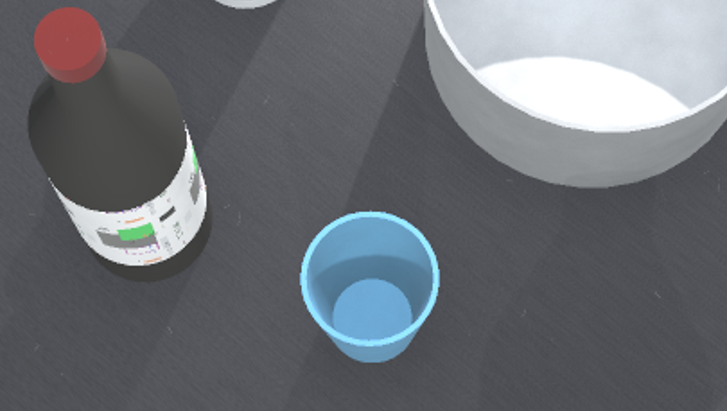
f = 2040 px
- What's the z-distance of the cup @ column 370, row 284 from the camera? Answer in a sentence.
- The cup @ column 370, row 284 appears at a camera distance of 117.4 centimetres.
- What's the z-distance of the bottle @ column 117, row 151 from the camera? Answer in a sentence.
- The bottle @ column 117, row 151 appears at a camera distance of 98.1 centimetres.
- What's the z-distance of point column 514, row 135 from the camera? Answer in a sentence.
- Point column 514, row 135 appears at a camera distance of 113.3 centimetres.
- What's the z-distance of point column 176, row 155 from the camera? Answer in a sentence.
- Point column 176, row 155 appears at a camera distance of 102.3 centimetres.
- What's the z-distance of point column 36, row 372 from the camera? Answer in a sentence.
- Point column 36, row 372 appears at a camera distance of 116.8 centimetres.
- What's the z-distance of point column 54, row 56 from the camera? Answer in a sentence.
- Point column 54, row 56 appears at a camera distance of 89.9 centimetres.
